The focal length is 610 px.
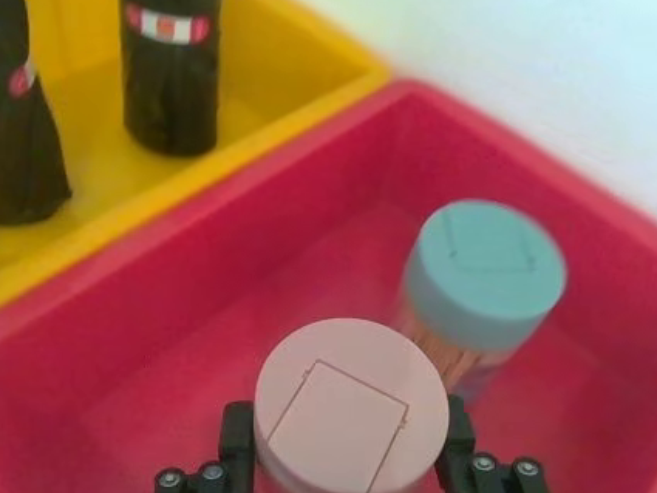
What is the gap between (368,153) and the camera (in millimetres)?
273

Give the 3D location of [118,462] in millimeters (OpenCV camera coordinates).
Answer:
(-76, 78, 212)

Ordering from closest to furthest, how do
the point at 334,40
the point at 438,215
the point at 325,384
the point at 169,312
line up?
the point at 325,384, the point at 438,215, the point at 169,312, the point at 334,40

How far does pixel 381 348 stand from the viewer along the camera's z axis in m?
0.143

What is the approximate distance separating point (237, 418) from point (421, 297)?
0.235 feet

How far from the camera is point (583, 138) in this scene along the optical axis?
0.848ft

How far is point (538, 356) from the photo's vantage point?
26.7 cm

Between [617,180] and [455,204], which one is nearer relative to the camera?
[455,204]

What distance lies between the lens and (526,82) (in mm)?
262

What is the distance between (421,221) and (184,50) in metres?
0.135

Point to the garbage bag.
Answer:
[169,25]

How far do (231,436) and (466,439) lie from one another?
0.058m

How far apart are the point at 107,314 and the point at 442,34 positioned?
0.186m

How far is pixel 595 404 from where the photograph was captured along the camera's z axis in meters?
0.257

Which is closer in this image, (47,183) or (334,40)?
(47,183)

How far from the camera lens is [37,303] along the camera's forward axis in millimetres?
173

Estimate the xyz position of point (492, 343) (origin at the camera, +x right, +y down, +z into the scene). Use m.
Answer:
(0.052, 0.031, 0.192)

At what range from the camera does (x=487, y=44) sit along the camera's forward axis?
265 mm
